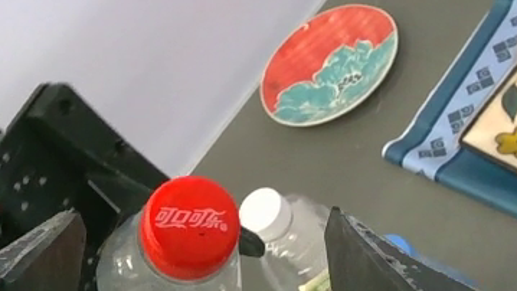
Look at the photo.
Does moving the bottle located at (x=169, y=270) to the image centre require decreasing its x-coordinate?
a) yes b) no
b
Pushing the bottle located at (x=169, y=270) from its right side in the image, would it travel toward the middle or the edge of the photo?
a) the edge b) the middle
a
